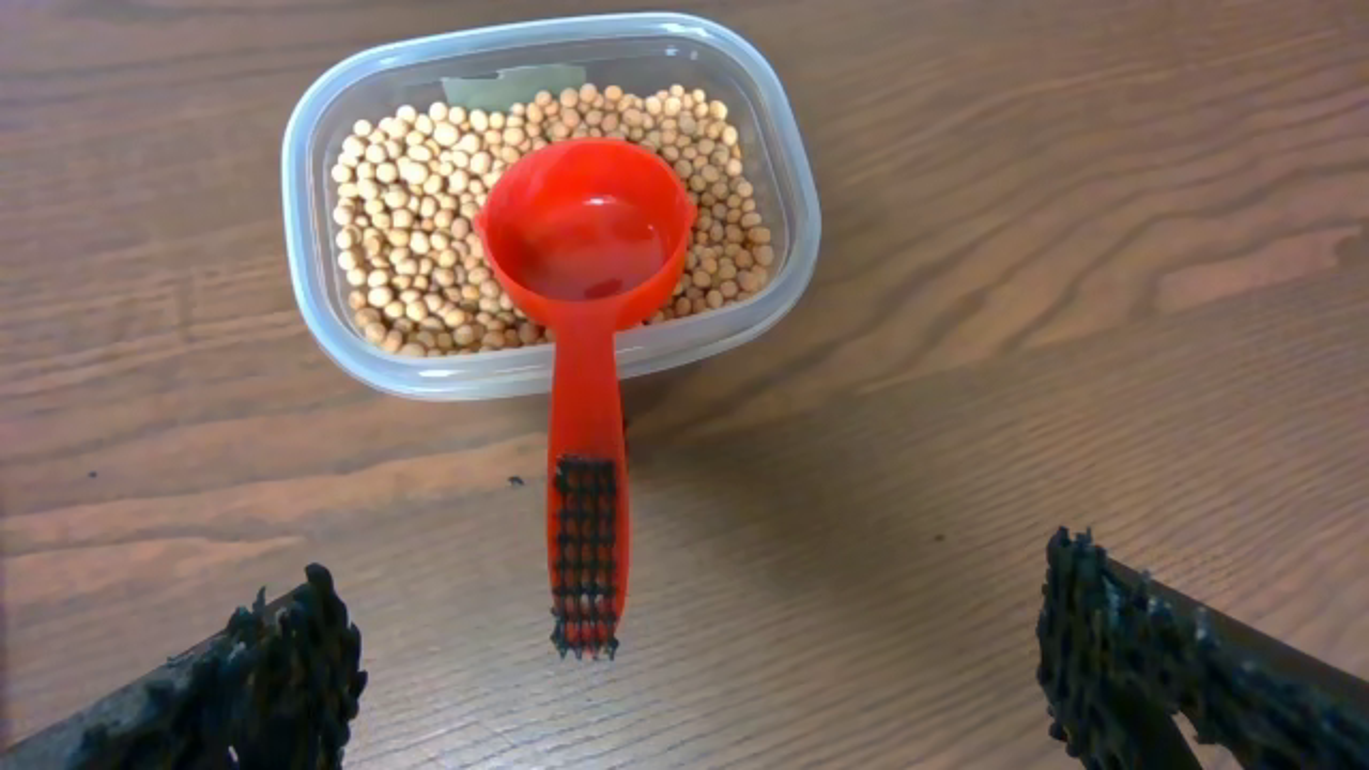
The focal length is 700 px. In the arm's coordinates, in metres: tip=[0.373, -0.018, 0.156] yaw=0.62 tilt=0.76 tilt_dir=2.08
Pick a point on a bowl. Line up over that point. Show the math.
Bowl: at (638, 52)
Where the gripper would land: (631, 621)
Error right in the image ≈ -0.006 m
Error up in the image ≈ 0.185 m
Image right, in the arm's axes = (cos(yaw), sin(yaw)) = (cos(0.62), sin(0.62)) = (0.814, 0.581)
Image up, in the arm's axes = (-sin(yaw), cos(yaw)) = (-0.581, 0.814)
Move = error right × image right + error up × image up = -0.006 × (0.814, 0.581) + 0.185 × (-0.581, 0.814) = (-0.112, 0.147) m
Target = tip + move = (0.373, -0.018) + (-0.112, 0.147) = (0.261, 0.129) m
Distance to move = √((-0.112)² + 0.147²) = 0.185 m
Lined up before the move (within 0.02 m)? 0.185 ≥ 0.02, so no
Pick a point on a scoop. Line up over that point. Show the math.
Scoop: at (587, 214)
Where the gripper would land: (631, 621)
Error right in the image ≈ -0.022 m
Error up in the image ≈ 0.133 m
Image right, in the arm's axes = (cos(yaw), sin(yaw)) = (cos(0.62), sin(0.62)) = (0.814, 0.581)
Image up, in the arm's axes = (-sin(yaw), cos(yaw)) = (-0.581, 0.814)
Move = error right × image right + error up × image up = -0.022 × (0.814, 0.581) + 0.133 × (-0.581, 0.814) = (-0.095, 0.095) m
Target = tip + move = (0.373, -0.018) + (-0.095, 0.095) = (0.278, 0.077) m
Distance to move = √((-0.095)² + 0.095²) = 0.134 m
Lined up before the move (within 0.02 m)? 0.134 ≥ 0.02, so no
